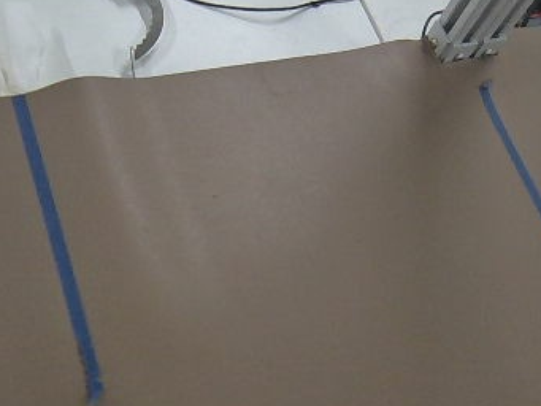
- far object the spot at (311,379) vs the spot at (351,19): the spot at (351,19)
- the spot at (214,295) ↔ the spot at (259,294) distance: 3.2 centimeters
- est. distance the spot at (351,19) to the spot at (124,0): 23.1 centimeters
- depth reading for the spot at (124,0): 70.7 centimeters
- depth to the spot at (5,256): 46.5 centimeters
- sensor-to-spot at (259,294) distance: 50.9 centimeters
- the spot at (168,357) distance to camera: 46.9 centimeters
